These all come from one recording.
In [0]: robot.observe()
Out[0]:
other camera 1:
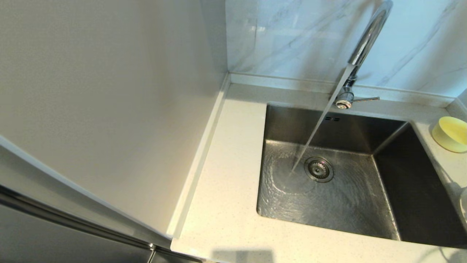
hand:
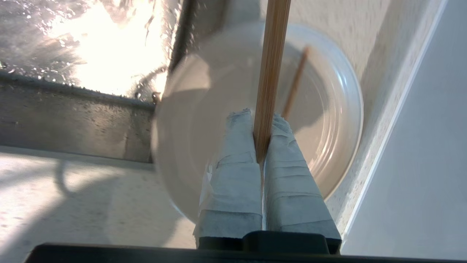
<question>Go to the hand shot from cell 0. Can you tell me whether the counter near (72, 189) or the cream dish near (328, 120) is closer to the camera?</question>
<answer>counter</answer>
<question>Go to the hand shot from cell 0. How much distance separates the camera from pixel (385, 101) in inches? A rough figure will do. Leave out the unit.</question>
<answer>9</answer>
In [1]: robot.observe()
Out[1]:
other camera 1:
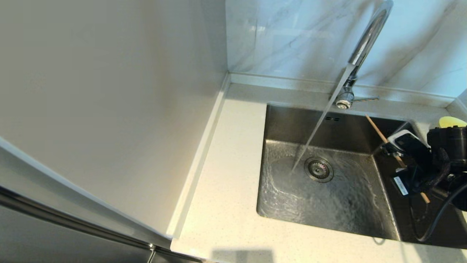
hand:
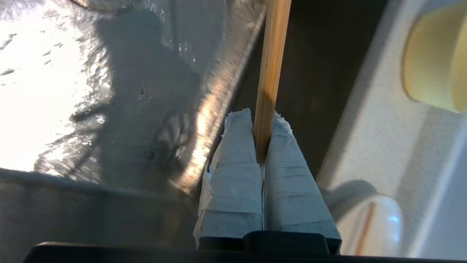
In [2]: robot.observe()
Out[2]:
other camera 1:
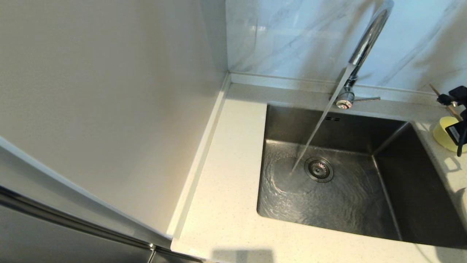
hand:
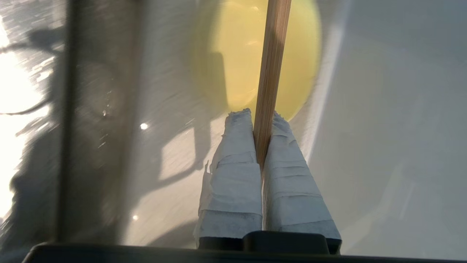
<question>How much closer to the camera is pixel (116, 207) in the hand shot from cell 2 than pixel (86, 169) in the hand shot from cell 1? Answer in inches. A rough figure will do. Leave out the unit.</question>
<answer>5</answer>
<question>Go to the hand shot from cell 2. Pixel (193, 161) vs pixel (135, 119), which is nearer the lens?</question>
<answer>pixel (135, 119)</answer>
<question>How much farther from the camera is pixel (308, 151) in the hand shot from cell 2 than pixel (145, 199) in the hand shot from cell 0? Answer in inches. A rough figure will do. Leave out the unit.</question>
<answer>3</answer>
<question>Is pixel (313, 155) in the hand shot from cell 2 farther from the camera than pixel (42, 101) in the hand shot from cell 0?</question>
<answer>Yes.</answer>
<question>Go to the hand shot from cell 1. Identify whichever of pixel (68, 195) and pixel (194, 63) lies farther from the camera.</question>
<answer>pixel (194, 63)</answer>
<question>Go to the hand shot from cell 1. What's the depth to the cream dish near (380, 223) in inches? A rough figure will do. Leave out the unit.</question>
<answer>11</answer>
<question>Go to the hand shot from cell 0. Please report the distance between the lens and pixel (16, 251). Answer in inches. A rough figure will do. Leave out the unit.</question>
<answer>7</answer>
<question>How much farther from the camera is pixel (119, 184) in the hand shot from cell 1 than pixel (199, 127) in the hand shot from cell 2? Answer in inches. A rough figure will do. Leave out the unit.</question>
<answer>5</answer>
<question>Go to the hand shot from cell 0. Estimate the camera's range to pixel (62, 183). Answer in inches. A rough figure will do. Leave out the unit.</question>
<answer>8</answer>
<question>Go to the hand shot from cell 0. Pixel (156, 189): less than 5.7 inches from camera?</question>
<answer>No.</answer>
